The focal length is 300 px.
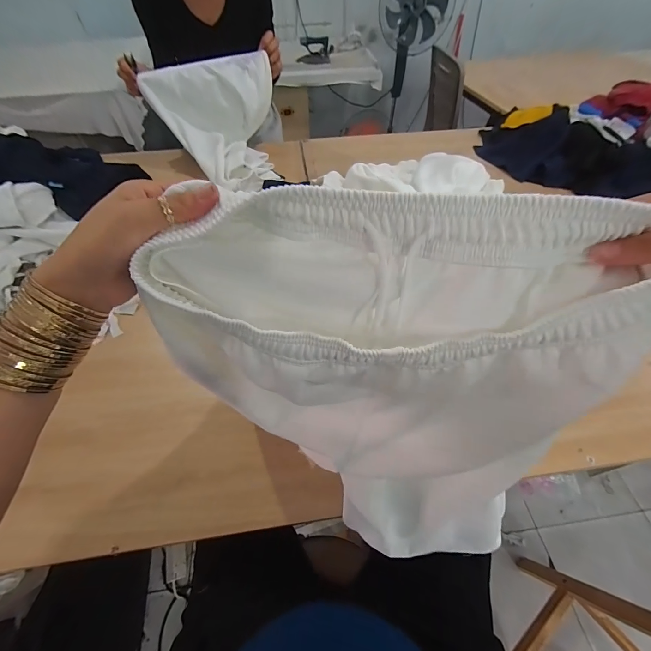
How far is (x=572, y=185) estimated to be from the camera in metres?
0.863

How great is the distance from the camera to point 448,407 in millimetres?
279

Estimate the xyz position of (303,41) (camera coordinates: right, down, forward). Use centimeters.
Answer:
(-12.0, -152.5, 160.9)

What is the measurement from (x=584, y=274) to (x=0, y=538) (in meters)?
0.734

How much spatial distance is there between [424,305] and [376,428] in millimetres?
181

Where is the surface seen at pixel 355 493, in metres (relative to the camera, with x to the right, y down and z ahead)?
(0.041, 0.232, 0.413)

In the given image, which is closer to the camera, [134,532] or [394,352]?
[394,352]

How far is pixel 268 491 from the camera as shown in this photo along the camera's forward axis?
1.471 feet

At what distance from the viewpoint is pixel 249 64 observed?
87.1cm

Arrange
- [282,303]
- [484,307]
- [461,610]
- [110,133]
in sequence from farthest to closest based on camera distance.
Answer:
[110,133], [461,610], [282,303], [484,307]

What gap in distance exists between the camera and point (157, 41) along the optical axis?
3.286 ft

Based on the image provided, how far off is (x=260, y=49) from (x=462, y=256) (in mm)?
1068

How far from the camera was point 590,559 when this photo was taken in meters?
0.960

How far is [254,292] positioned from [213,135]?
3.092ft

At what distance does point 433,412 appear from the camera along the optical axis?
29.5 cm

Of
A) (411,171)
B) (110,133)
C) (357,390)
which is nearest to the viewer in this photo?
(357,390)

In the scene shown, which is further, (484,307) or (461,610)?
(461,610)

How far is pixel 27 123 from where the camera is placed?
1259 mm

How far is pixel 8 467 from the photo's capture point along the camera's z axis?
8.22 inches

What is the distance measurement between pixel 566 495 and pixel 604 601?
0.383 metres

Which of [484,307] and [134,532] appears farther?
[134,532]

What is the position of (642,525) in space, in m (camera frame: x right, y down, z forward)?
(1.069, 0.675, 1.011)

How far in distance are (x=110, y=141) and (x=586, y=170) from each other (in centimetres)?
202.0
